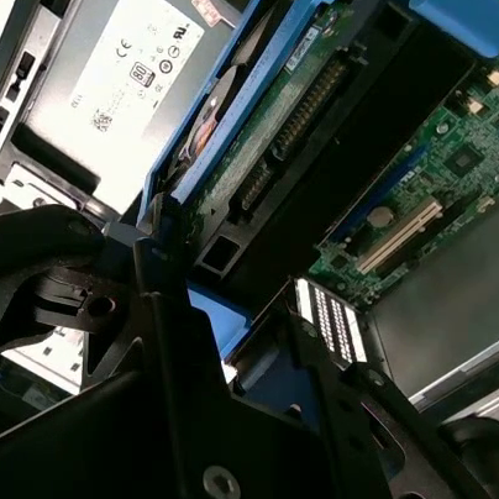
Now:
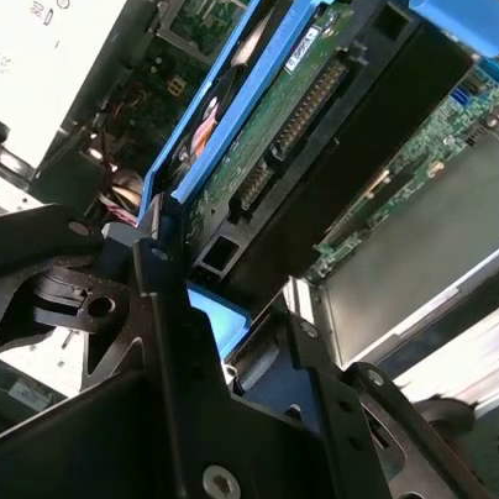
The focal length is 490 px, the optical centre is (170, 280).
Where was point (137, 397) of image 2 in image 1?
on the gripper
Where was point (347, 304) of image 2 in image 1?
[398, 333]
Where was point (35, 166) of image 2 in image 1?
[121, 212]
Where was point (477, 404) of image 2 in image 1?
out of view
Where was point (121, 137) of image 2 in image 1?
hidden
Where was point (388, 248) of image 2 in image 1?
[438, 280]
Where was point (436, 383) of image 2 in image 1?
hidden
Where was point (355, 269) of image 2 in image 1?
[403, 298]
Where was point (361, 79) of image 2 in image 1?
moved
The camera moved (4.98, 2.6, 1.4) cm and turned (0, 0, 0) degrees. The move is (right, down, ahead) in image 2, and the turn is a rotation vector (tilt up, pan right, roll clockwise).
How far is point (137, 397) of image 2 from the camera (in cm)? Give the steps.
In image 1: it moves with the camera, so can't triangulate
Estimated depth ~ 8.2 cm
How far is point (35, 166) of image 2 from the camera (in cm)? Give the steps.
In image 1: (121, 212)
Lens distortion: small
With the camera's turn undone = (121, 212) rotated by (0, 0, 0) degrees = (121, 212)
Disparity in x = 121 - 35 = 86 px
Pixels from centre = 121 - 170 = -49 px
Depth = (focal length * move right - pixels from centre * move ahead) / disparity = (490 * 4.98 - (-49) * 1.4) / 86 = (2440.2 - (-68.6)) / 86 = 2508.8 / 86 = 29.2 cm
